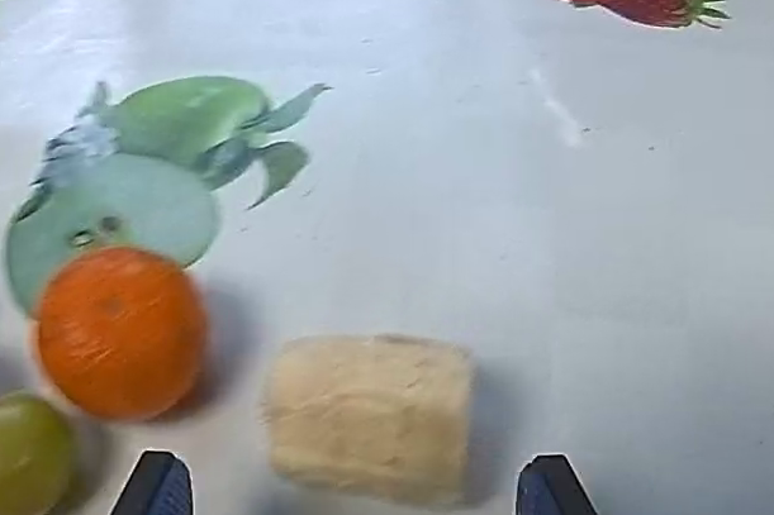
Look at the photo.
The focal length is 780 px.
Query: To reach the green fruit at x=15, y=447, does the beige chunk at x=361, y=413 need to go left or right, judging by the image?
Result: left
Query: Is the beige chunk less wide than 0.9 inches?
Result: nope
